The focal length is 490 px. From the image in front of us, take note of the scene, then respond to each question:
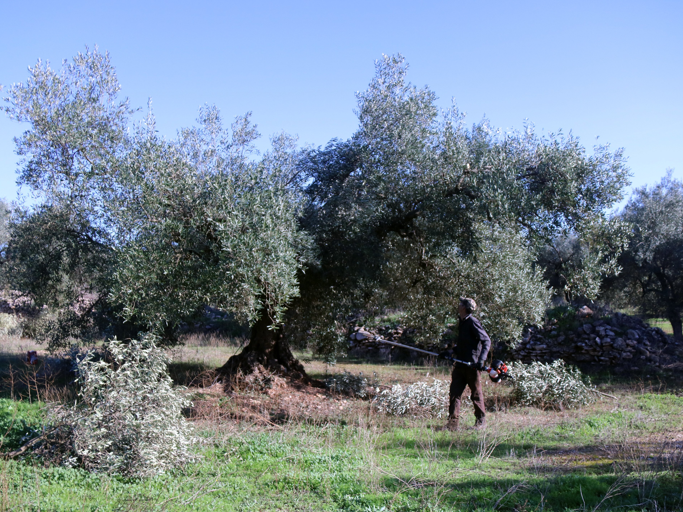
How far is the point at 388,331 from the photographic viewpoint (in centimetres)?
1995

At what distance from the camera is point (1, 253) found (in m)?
17.3

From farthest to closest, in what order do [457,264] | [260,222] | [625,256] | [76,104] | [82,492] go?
[625,256], [457,264], [76,104], [260,222], [82,492]

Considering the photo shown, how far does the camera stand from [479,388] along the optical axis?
7225 millimetres

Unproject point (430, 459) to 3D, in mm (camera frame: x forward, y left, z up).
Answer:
(5601, -1016, -2333)

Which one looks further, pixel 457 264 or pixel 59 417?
pixel 457 264

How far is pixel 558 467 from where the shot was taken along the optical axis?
5.48 m

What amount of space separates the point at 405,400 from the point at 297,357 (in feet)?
30.9

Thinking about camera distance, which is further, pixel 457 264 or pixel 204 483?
pixel 457 264

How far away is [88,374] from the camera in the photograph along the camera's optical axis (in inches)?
216

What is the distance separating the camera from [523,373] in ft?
31.3

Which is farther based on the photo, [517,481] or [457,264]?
[457,264]

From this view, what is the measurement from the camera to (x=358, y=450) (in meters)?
5.86

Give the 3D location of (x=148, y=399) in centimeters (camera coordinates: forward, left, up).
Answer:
(547, 220, -163)

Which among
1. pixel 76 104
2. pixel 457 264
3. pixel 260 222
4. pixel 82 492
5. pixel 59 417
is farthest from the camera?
pixel 457 264

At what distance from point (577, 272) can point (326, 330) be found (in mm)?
5553

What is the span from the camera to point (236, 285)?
6983 mm

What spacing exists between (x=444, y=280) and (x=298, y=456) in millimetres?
6044

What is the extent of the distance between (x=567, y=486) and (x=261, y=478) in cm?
302

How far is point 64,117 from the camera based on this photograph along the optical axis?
318 inches

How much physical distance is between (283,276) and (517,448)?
12.8 ft

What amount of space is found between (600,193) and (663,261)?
1034 centimetres

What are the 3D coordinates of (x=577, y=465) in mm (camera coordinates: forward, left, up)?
(5562, -2663, -2372)
